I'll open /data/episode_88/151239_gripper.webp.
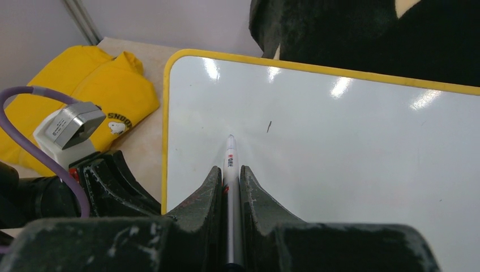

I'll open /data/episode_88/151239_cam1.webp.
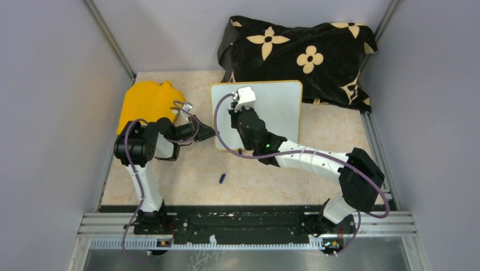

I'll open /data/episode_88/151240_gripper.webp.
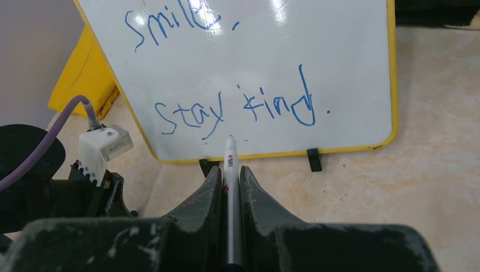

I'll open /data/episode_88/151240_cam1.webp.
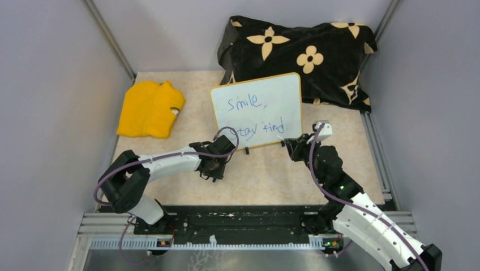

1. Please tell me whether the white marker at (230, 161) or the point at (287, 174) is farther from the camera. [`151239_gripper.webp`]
Between the white marker at (230, 161) and the point at (287, 174), the greater distance from the camera belongs to the point at (287, 174).
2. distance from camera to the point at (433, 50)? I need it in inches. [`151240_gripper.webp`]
The point at (433, 50) appears at a camera distance of 12.9 inches.
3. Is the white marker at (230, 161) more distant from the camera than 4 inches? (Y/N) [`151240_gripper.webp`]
Y.
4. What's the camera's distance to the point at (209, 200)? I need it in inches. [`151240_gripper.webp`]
From where the picture was taken, the point at (209, 200) is about 3.7 inches away.
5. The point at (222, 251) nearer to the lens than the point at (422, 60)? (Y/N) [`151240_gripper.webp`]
Y.
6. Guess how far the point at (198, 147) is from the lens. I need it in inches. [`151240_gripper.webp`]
The range from the camera to the point at (198, 147) is 14.2 inches.
